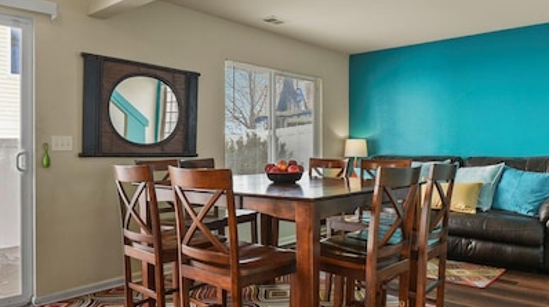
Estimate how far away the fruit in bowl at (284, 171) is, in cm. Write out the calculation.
Edges: (264, 170), (303, 170)
Real span: about 23.6 cm
Apparent span = 303 - 264 = 39 px
Focal length: about 450 px
Distance from the camera = focal length * real span / apparent span = 450 * 23.6 / 39 = 272.3 cm
